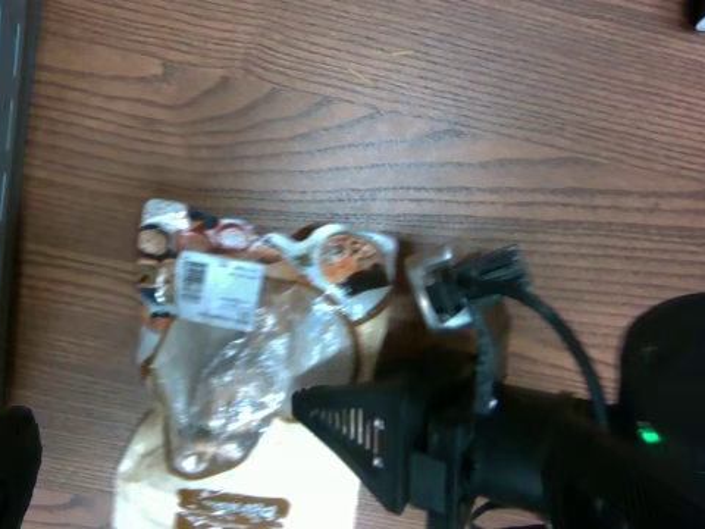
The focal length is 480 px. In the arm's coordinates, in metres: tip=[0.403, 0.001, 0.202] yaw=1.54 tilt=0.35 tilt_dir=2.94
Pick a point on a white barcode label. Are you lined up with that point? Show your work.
White barcode label: at (218, 281)
Where the gripper would land: (263, 289)
Gap right in the picture ≈ -0.026 m
Gap up in the picture ≈ 0.004 m
Picture right, in the arm's axes = (cos(yaw), sin(yaw)) = (cos(1.54), sin(1.54)) = (0.031, 1.000)
Picture up, in the arm's axes = (-sin(yaw), cos(yaw)) = (-1.000, 0.031)
Move = gap right · picture right + gap up · picture up = -0.026 · (0.031, 1.000) + 0.004 · (-1.000, 0.031) = (-0.005, -0.026) m
Goal = tip + move = (0.403, 0.001) + (-0.005, -0.026) = (0.398, -0.025) m
Length of the move = √((-0.005)² + (-0.026)²) = 0.026 m
Lined up (within 0.02 m)? 0.026 ≥ 0.02, so no
